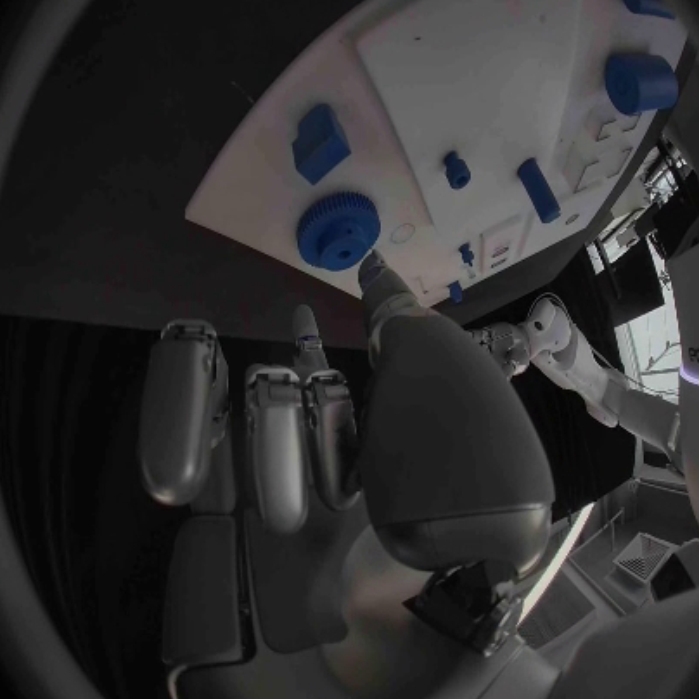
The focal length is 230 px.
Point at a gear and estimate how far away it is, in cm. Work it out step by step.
Location: (339, 232)
Endpoints: (306, 262), (369, 199)
Apparent span = √((369 − 306)² + (262 − 199)²) = 89 px
Physical span ≈ 5.8 cm
Distance = focal length × physical span / apparent span = 230 × 5.8 / 89 = 15.0 cm
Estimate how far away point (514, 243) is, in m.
0.256
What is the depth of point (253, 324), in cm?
26.8
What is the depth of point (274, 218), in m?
0.137
